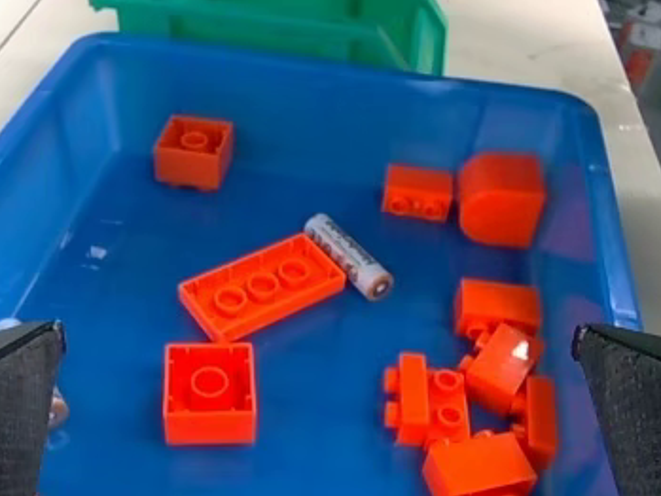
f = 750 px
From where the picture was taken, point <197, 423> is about 24 cm away.
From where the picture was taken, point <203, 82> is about 35 cm away.
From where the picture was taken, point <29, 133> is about 29 cm away.
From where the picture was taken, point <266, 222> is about 34 cm away.
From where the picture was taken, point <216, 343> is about 26 cm away.
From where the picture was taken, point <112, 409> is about 26 cm away.
